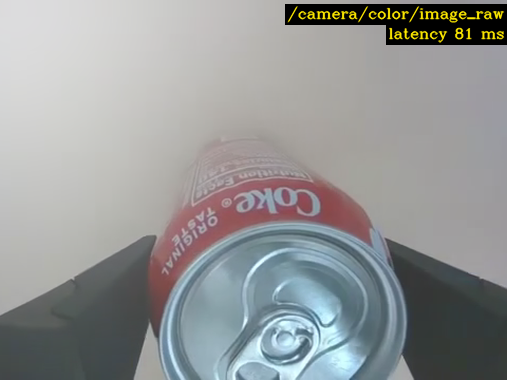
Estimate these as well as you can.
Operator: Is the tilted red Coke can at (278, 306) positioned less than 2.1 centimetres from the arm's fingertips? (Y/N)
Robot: N
